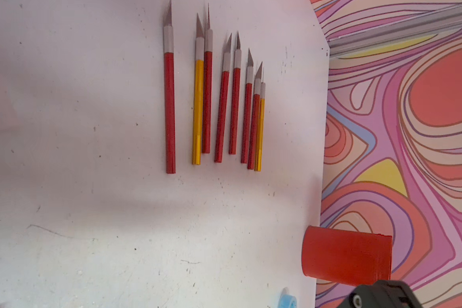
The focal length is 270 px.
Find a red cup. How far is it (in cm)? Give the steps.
Pixel: (345, 255)
Opposite edges: (344, 283), (349, 231)
Size in pixels = √((349 − 344)² + (283 − 231)²) = 52 px
Real size ≈ 9.7 cm
Distance from the camera = focal length × real size / size in pixels = 270 × 9.7 / 52 = 50.4 cm
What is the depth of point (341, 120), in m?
0.716
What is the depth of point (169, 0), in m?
0.224
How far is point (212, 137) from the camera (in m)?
0.285
